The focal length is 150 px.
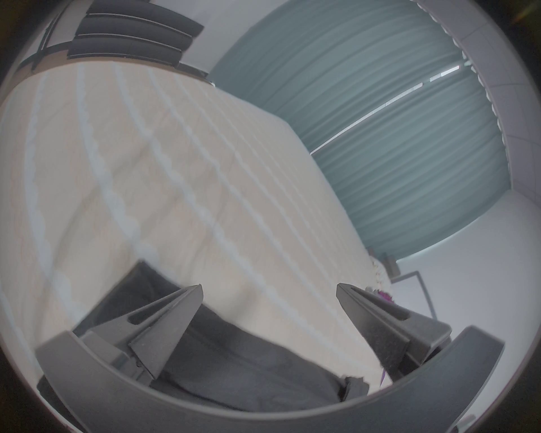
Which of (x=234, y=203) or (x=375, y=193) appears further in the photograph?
(x=375, y=193)

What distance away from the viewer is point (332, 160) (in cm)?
128.3

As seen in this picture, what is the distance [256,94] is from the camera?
1.242 m

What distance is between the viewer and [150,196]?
124 millimetres

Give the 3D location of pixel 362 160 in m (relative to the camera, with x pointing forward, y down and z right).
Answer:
(1.182, -0.530, 0.858)

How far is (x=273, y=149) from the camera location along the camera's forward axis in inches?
18.32

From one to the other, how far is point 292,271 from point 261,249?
3.03 inches

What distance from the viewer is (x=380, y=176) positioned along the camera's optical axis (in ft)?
3.860

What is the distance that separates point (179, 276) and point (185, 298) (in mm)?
56

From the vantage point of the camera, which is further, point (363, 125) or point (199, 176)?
point (363, 125)

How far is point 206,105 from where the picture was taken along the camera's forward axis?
286 mm

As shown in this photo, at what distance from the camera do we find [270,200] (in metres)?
0.297

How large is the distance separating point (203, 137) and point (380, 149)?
1.489 m

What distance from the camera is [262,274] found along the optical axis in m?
0.194

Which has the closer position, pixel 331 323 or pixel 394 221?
pixel 331 323

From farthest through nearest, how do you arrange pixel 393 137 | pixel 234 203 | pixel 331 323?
pixel 393 137, pixel 331 323, pixel 234 203

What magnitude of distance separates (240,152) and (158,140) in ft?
0.559

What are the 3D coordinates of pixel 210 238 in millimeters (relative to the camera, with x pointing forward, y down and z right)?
(160, 25, -68)

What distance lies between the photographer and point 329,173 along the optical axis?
1.341 meters

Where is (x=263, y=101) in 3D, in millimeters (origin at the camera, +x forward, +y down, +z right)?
(1250, -1169, -67)

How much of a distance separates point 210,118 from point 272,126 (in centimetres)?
43.7

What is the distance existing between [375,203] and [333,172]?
0.555 metres

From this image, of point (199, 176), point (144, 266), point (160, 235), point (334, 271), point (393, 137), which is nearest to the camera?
point (144, 266)
